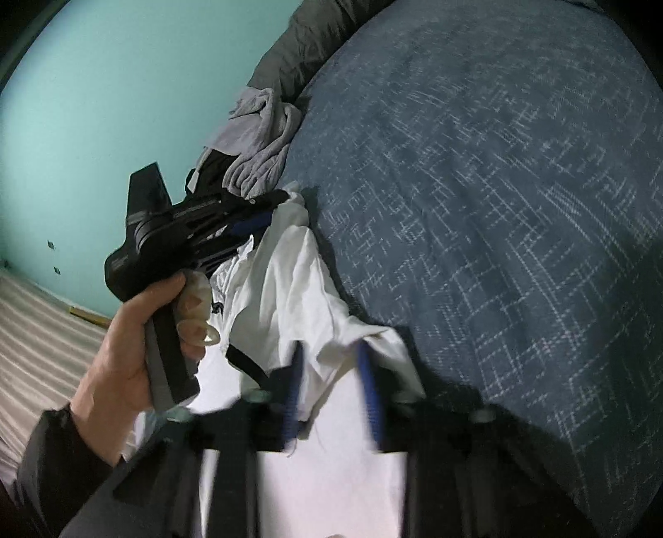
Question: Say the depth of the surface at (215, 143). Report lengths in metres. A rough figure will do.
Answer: 0.63 metres

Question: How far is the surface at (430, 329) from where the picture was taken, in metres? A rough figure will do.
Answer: 0.11 metres

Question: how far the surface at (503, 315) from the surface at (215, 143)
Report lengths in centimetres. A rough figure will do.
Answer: 82 centimetres

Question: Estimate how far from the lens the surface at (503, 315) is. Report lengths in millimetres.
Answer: 85 millimetres

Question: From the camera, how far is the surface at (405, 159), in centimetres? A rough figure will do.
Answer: 16 centimetres

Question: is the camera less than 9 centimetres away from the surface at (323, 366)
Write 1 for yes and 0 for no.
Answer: 0

